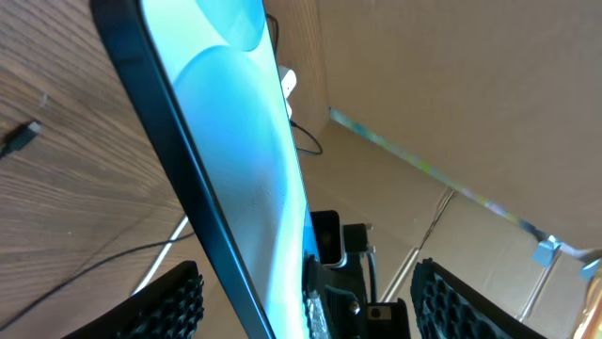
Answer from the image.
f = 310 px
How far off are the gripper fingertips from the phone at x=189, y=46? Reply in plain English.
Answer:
The phone at x=189, y=46 lies roughly 71 millimetres from the fingertips.
